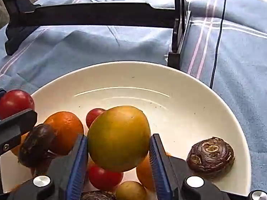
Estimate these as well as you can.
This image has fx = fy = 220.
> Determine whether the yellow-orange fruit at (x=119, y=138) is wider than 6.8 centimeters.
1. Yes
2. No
2.
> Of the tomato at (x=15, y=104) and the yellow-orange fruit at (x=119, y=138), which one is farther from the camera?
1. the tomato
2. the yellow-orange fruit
1.
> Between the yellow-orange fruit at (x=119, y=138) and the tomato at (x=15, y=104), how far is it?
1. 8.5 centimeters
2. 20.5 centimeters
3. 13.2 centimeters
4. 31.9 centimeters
1.
